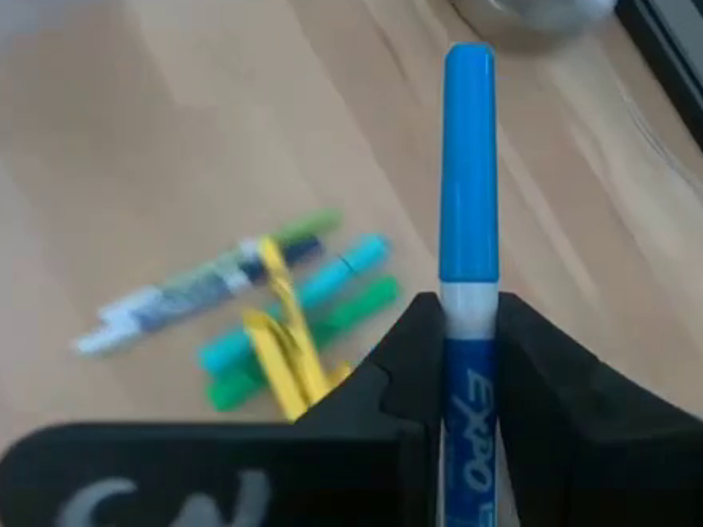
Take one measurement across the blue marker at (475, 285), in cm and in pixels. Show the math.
Real size: about 1.1 cm
Edges: (441, 285), (497, 285)
Size in the image = 497 - 441 = 56 px
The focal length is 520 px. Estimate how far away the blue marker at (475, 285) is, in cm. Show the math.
Distance = focal length * real size / size in the image = 520 * 1.1 / 56 = 10.2 cm
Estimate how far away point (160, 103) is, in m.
0.31
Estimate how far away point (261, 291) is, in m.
0.30
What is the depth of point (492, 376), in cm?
9.5
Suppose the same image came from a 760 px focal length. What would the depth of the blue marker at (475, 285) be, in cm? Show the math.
Distance = focal length * real size / size in the image = 760 * 1.1 / 56 = 14.9 cm
